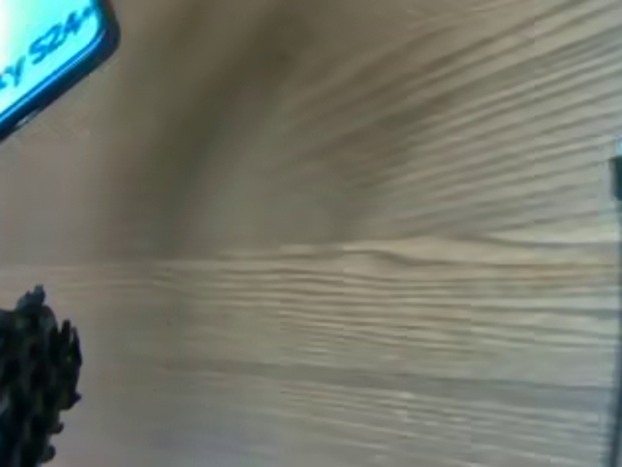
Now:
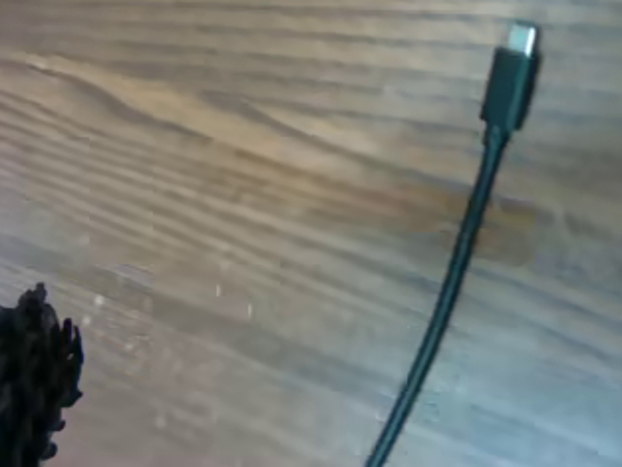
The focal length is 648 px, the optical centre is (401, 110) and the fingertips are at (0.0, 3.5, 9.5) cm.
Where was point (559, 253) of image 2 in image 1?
out of view
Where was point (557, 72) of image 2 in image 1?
out of view
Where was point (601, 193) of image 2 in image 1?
out of view
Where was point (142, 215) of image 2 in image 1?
[425, 326]
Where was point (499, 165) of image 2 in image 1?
out of view
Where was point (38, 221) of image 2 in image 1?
[357, 351]
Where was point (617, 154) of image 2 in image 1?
out of view
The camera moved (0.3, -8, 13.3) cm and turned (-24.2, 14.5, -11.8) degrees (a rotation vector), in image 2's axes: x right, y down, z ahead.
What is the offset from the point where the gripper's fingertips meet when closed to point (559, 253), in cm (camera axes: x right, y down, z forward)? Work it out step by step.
In image 1: out of view, so can't triangulate
Estimated depth ≈ 17.5 cm
Right of the camera = (x - centre x) × depth / focal length = (559 - 401) × 17.5 / 648 = 4.3 cm
Down from the camera = (y - centre y) × depth / focal length = (253 - 110) × 17.5 / 648 = 3.9 cm
From the fingertips = (right, down, depth) - fingertips = (4.3, 3.9, 17.5) - (0.0, 3.5, 9.5) = (4.3, 0.4, 8.0) cm
Between the fingers? no
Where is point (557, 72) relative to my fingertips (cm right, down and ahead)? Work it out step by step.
In image 1: out of view, so can't triangulate
Estimated depth ≈ 17.1 cm
Right of the camera = (x - centre x) × depth / focal length = (557 - 401) × 17.1 / 648 = 4.1 cm
Down from the camera = (y - centre y) × depth / focal length = (72 - 110) × 17.1 / 648 = -1.0 cm
From the fingertips = (right, down, depth) - fingertips = (4.1, -1.0, 17.1) - (0.0, 3.5, 9.5) = (4.1, -4.5, 7.6) cm
Between the fingers? no
